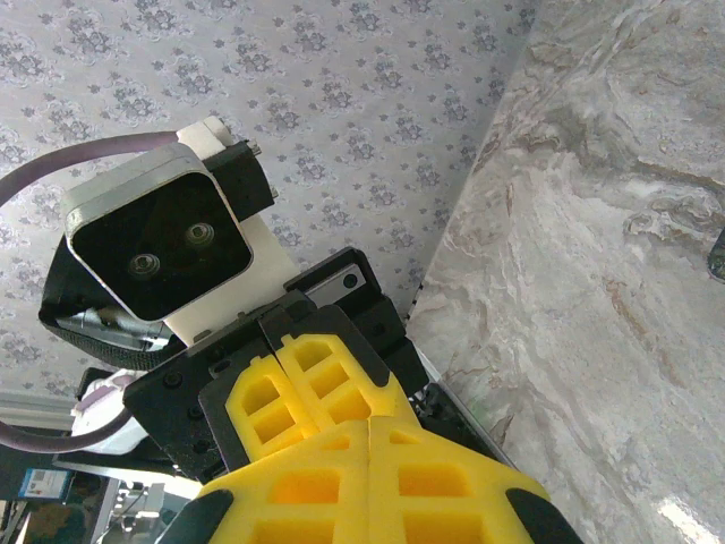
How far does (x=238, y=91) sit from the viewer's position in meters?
0.617

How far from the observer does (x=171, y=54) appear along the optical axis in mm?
578

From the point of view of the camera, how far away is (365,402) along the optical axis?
11.2cm

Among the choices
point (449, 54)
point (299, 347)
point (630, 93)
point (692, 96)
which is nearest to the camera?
point (299, 347)

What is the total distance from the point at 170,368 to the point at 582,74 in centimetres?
57.1

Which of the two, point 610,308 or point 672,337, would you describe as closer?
point 672,337

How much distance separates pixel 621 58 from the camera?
1.570ft

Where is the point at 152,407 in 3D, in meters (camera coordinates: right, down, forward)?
(-0.065, 0.042, 0.134)

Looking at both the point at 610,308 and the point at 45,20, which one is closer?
the point at 610,308

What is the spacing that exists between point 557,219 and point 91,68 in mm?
606

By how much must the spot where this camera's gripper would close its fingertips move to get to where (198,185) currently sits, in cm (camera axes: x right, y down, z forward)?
(-4.8, -6.0, 3.1)

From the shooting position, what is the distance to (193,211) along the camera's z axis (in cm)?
12.6

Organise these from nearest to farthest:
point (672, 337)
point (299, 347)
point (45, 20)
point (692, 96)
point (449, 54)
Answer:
point (299, 347) → point (672, 337) → point (692, 96) → point (45, 20) → point (449, 54)

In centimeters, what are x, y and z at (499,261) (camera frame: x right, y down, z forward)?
(17.5, -1.3, 57.6)

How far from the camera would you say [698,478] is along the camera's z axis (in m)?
0.319

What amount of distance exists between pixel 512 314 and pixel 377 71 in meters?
0.407

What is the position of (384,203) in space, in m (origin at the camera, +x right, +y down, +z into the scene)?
(0.033, -0.113, 0.741)

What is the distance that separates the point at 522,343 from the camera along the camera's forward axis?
0.504m

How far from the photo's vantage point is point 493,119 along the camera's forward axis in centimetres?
67.0

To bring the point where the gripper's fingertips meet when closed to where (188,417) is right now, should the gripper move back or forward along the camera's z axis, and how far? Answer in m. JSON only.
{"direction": "forward", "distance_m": 0.047}

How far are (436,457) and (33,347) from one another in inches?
30.63

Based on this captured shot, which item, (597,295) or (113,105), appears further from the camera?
(113,105)

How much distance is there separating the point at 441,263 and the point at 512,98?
265 mm

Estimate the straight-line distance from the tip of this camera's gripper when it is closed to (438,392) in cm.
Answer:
54.4

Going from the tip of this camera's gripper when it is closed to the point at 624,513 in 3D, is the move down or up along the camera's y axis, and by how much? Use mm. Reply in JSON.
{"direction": "down", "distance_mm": 163}

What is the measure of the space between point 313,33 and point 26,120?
39.0 cm

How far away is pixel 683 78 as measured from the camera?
40.9 cm
